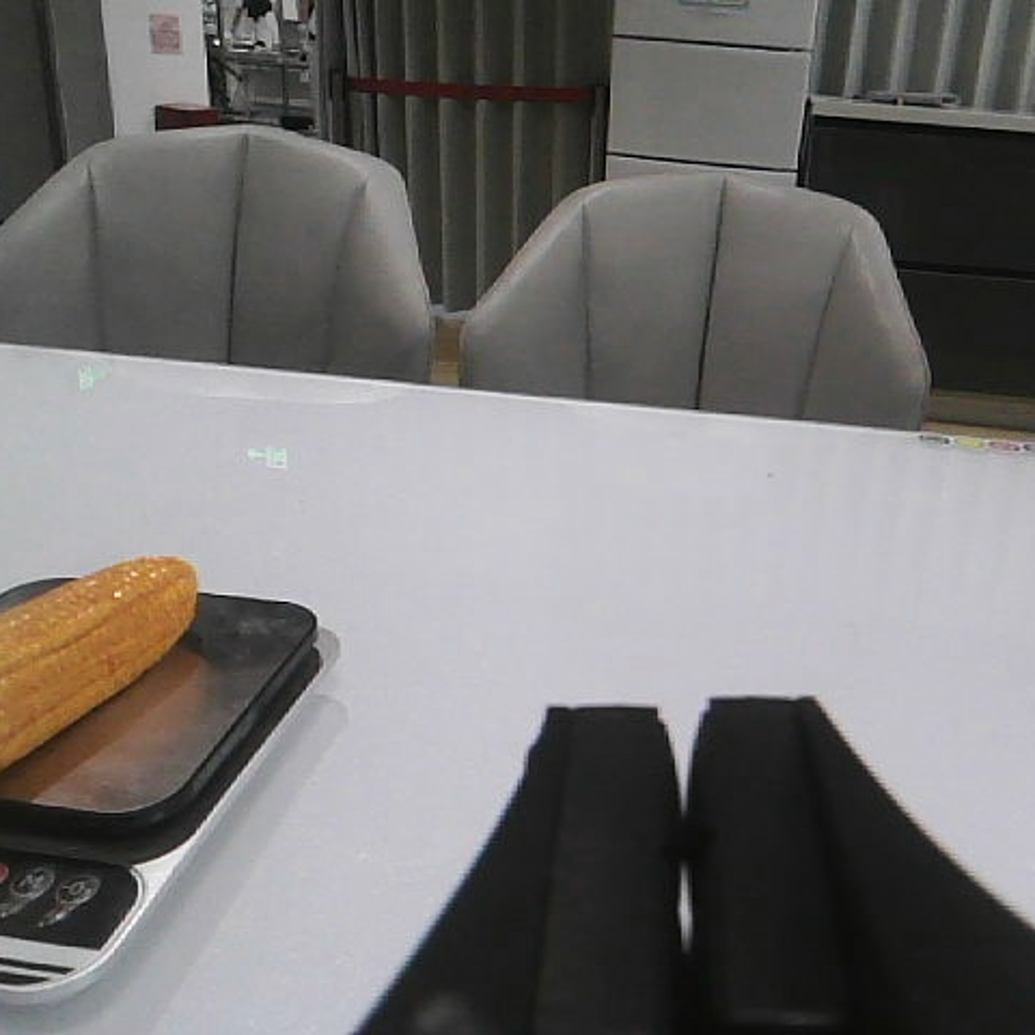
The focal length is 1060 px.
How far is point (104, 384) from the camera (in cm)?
84.2
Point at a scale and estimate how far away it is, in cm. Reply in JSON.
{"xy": [87, 829], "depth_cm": 33.7}
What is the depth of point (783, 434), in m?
0.846
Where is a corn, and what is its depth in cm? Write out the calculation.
Position in the image: (67, 647)
Endpoints: (34, 598), (100, 702)
Span in the image = √((100 − 34)² + (702 − 598)²) = 123 px
True span ≈ 4.3 cm
Distance from the camera = focal length × true span / span in the image = 1060 × 4.3 / 123 = 37.1 cm
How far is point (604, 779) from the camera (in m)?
0.096
